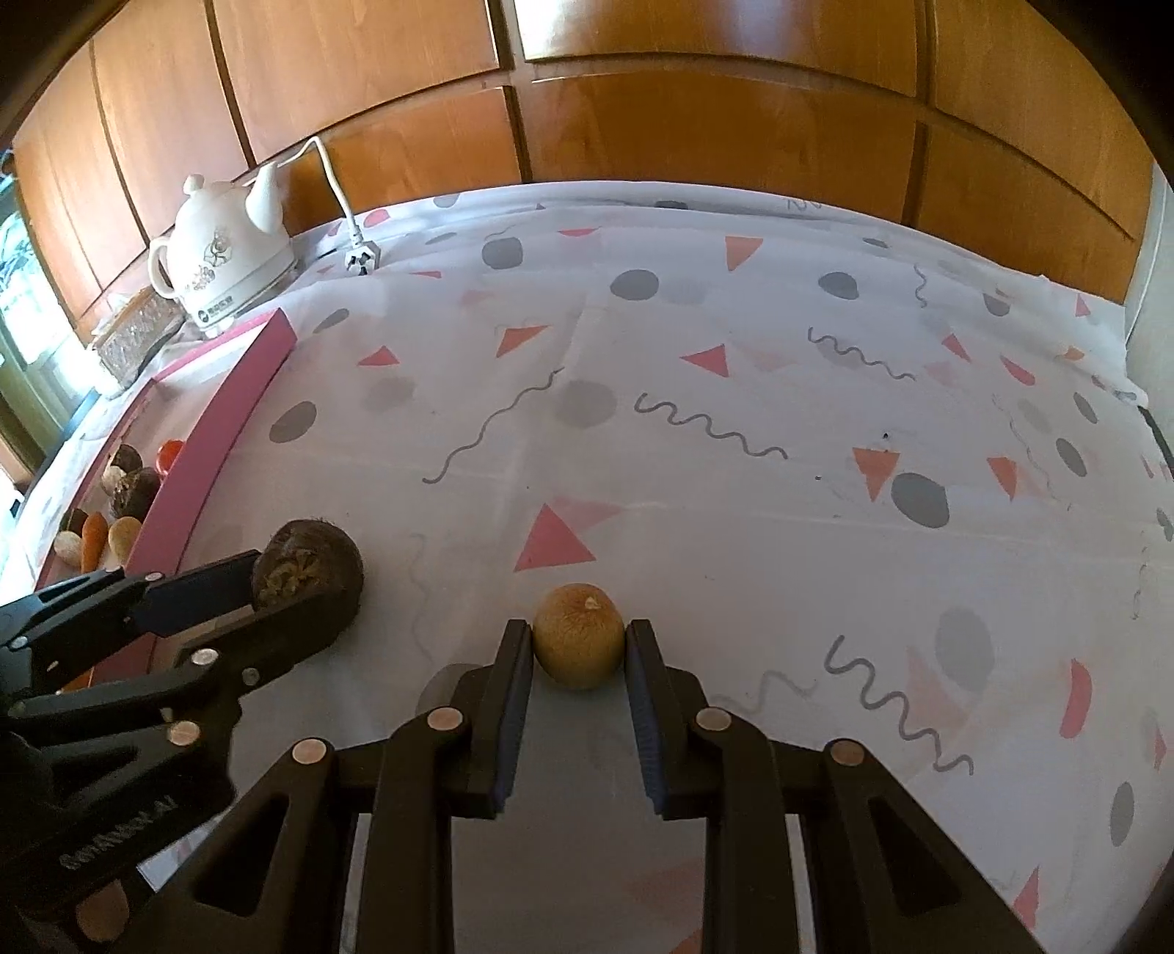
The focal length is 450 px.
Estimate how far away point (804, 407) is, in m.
0.182
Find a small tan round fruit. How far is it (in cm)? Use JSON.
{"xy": [578, 644], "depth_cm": 11.1}
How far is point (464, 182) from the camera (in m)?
0.371
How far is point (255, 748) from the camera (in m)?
0.108
